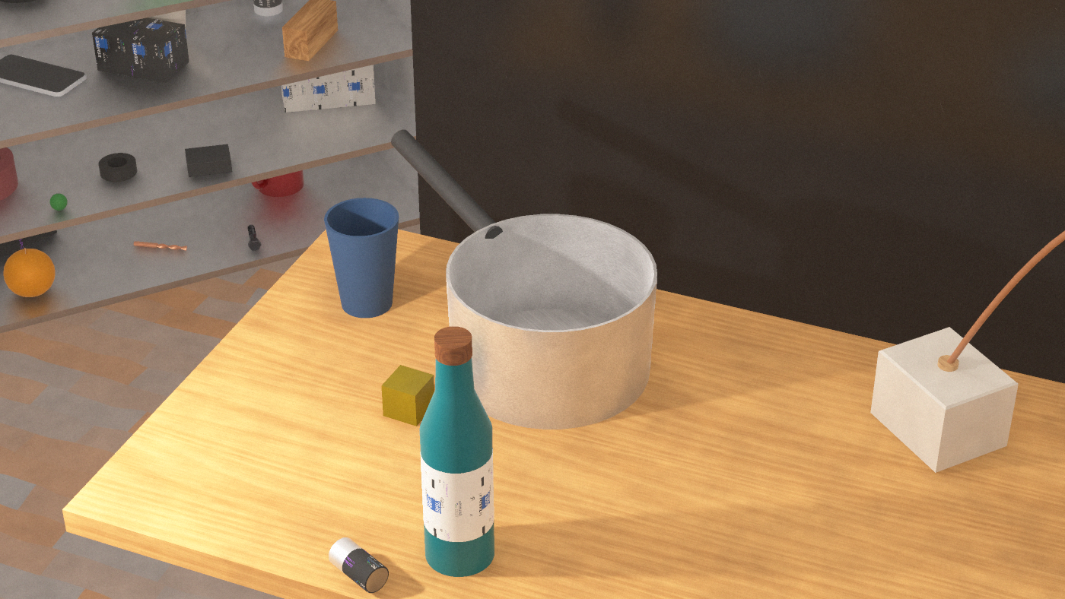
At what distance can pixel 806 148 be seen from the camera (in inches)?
80.61

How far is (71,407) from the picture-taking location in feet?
9.180

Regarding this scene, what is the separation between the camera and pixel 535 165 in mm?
2204

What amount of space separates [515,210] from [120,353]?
92.2 cm

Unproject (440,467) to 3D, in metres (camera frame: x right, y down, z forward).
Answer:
(-0.075, 0.137, 1.531)

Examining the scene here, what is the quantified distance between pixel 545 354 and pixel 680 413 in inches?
6.23

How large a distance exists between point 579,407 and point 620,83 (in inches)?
19.30

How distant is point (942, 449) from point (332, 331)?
61.4 cm

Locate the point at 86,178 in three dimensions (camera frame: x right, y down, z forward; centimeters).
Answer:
(-71.4, -19.4, 300.3)

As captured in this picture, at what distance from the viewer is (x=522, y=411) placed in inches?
69.04

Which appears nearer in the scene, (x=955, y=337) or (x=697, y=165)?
(x=955, y=337)

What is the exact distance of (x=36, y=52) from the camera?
3.011m

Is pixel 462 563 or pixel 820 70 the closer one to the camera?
pixel 462 563

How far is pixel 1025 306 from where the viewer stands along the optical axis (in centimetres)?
204.7

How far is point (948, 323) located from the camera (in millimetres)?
2097

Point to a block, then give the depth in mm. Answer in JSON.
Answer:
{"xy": [407, 394], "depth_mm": 1749}

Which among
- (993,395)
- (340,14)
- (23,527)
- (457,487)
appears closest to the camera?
(457,487)

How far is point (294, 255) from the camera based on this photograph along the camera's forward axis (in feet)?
10.263

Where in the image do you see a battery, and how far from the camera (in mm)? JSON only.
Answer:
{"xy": [358, 565], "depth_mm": 1575}
